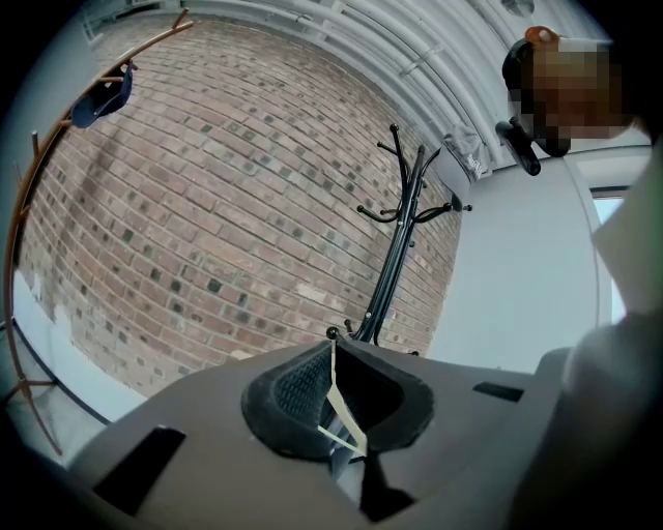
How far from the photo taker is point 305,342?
1.911ft

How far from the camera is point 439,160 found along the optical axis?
0.291 m

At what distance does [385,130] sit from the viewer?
754 millimetres

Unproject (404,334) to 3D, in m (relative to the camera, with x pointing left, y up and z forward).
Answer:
(-0.425, -0.418, 0.840)

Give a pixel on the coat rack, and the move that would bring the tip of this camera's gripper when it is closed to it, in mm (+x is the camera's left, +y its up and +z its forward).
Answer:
(399, 243), offset (-162, 108, 271)

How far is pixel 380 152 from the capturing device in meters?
0.730

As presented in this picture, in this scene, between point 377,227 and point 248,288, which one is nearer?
point 248,288

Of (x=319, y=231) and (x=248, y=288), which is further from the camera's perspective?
(x=319, y=231)

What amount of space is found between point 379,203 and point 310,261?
45.3cm

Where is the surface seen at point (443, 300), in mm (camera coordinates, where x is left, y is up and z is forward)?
(-847, -274, 1037)

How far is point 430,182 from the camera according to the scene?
3.093ft

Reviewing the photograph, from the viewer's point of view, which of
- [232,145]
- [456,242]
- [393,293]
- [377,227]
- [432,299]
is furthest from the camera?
[456,242]

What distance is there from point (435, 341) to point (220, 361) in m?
1.307

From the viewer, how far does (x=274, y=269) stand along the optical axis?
528mm

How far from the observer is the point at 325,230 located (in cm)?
60.8

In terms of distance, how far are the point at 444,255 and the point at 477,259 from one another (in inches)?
11.74

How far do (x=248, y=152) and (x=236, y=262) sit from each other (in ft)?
1.336

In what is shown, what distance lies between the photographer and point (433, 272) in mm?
951
